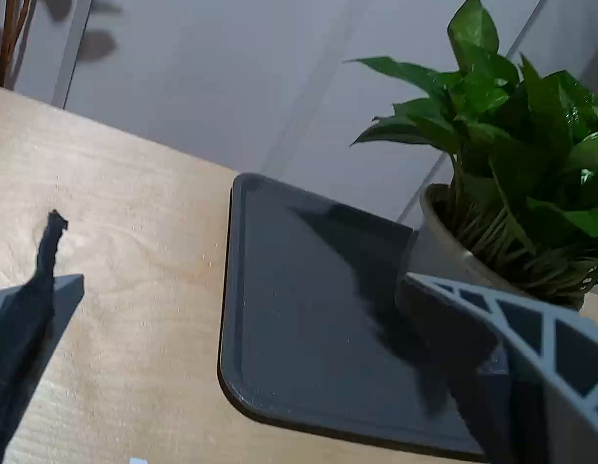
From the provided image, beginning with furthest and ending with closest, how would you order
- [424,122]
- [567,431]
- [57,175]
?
[57,175]
[424,122]
[567,431]

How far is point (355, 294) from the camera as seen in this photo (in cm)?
48.0

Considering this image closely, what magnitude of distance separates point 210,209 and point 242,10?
49.71 inches

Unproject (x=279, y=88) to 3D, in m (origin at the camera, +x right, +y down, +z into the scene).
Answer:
(-0.060, -0.515, 1.702)

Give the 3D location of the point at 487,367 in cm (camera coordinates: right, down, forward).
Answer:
(3.4, 2.5, 8.9)

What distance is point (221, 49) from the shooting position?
159.6 cm

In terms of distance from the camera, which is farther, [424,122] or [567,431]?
[424,122]

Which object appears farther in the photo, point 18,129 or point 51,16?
point 51,16

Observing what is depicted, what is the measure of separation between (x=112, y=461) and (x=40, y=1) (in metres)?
1.45

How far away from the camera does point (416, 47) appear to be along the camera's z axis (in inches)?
58.99

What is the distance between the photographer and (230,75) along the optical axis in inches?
65.17

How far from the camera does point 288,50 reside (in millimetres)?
1622

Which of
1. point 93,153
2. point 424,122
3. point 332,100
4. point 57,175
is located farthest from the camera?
point 332,100

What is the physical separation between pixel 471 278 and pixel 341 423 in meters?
0.16

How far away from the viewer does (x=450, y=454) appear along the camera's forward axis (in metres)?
0.38

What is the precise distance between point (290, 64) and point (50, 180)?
1.36 metres

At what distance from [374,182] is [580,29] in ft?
3.27

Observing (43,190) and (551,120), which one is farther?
(43,190)

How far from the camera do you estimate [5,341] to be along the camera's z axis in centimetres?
8.7

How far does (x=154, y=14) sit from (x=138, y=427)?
1.52 m

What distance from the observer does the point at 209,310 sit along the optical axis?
38.9cm

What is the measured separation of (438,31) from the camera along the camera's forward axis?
1469 millimetres

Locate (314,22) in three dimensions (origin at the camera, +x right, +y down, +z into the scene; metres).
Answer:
(0.065, -0.715, 1.569)
